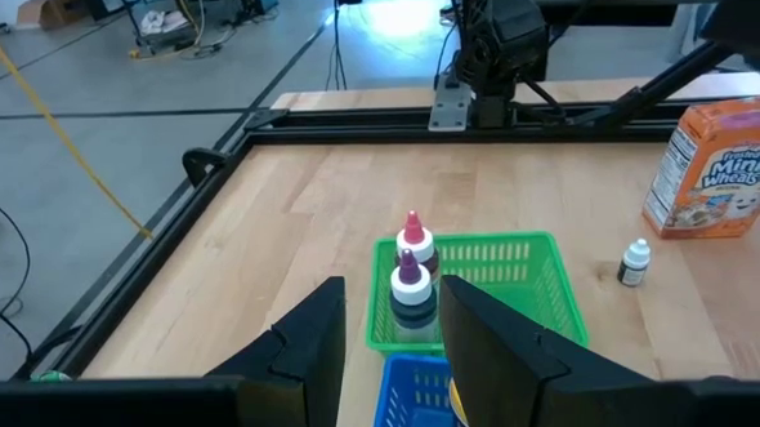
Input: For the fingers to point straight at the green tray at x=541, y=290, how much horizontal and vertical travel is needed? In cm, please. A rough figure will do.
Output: right: 15, down: 12
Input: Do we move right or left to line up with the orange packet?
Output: right
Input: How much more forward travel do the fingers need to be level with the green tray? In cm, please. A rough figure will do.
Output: 21
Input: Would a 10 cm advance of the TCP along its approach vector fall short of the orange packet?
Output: Yes.
